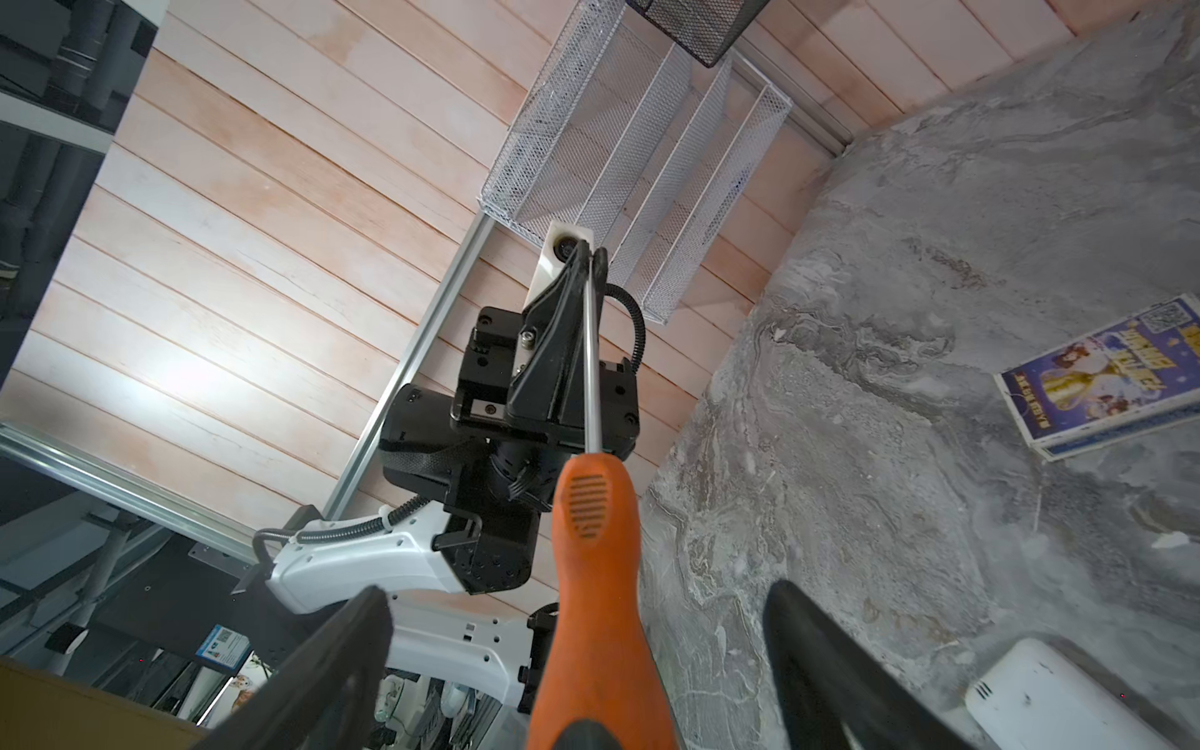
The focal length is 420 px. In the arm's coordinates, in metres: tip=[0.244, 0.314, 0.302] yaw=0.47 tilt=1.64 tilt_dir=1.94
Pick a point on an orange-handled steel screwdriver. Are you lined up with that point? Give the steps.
Orange-handled steel screwdriver: at (602, 704)
Where the gripper would land if lowered vertically: below the image
Offset right in the image ≈ 0.010 m
Offset up in the image ≈ -0.025 m (as if seen from straight overhead; perspective puts the point's pixel above the landing spot)
Image right, in the arm's axes = (cos(yaw), sin(yaw)) = (cos(0.47), sin(0.47)) = (0.892, 0.453)
Image up, in the arm's axes = (-sin(yaw), cos(yaw)) = (-0.453, 0.892)
Move = offset right × image right + offset up × image up = 0.010 × (0.892, 0.453) + (-0.025) × (-0.453, 0.892) = (0.020, -0.018) m
Goal = tip + move = (0.244, 0.314) + (0.020, -0.018) = (0.264, 0.296) m
Distance to move = √(0.020² + (-0.018)²) = 0.027 m
Lined up (within 0.02 m)? 0.027 ≥ 0.02, so no
